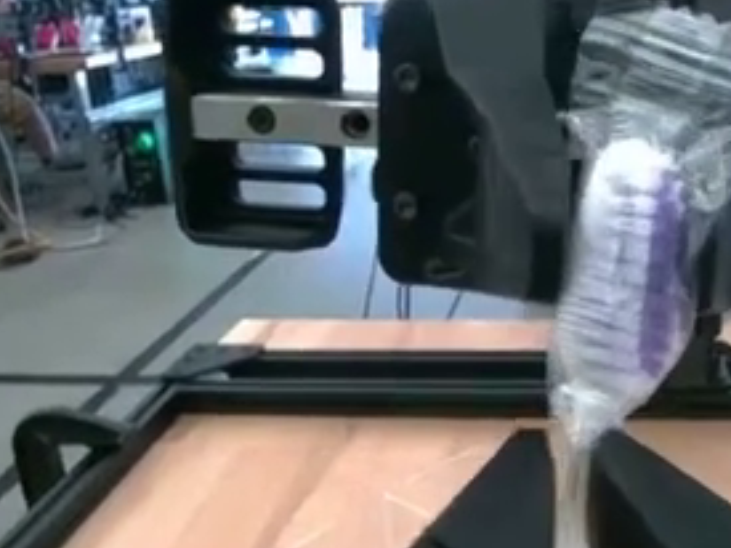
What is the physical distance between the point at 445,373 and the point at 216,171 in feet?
1.525

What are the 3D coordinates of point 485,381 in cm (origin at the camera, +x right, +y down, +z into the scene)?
(8.7, 7.7, 60.8)

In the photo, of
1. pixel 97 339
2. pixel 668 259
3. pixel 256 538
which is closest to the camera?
pixel 668 259

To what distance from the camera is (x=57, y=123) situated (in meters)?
4.738

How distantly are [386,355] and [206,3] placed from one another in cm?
49.3

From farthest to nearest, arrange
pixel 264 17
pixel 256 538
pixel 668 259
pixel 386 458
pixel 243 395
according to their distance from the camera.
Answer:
pixel 243 395, pixel 386 458, pixel 256 538, pixel 264 17, pixel 668 259

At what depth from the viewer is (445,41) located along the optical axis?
0.504 feet

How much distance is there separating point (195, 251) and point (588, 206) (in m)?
4.056

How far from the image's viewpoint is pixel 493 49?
151 millimetres

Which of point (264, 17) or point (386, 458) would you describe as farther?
point (386, 458)

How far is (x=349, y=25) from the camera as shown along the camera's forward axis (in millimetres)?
190

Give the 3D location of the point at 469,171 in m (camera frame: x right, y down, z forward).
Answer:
(0.020, -0.020, 0.166)

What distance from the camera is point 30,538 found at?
0.489m

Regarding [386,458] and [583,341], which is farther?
[386,458]

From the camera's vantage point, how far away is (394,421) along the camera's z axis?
60.0 cm

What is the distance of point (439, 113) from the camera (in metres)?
0.164

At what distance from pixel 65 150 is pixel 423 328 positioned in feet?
14.409

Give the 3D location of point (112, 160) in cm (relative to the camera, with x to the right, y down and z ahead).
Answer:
(-132.5, -59.8, 483.3)

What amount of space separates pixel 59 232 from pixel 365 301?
198.0 cm

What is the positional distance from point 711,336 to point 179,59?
0.485 m

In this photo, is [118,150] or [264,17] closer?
[264,17]

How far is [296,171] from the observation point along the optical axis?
201 millimetres

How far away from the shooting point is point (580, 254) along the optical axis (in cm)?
10.2
